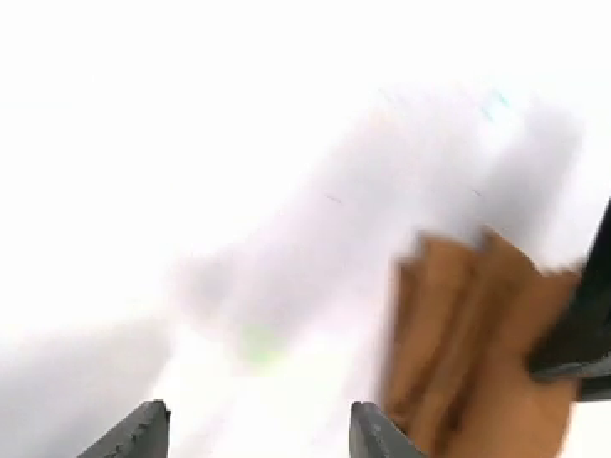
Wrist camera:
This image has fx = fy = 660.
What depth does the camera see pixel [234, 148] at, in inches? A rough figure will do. 9in
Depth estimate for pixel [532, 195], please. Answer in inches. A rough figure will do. 11in
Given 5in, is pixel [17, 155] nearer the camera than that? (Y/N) N
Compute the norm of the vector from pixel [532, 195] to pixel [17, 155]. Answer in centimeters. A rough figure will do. 21cm
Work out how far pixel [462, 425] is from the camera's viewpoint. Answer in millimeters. 241mm
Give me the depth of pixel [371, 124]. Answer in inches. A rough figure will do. 10in
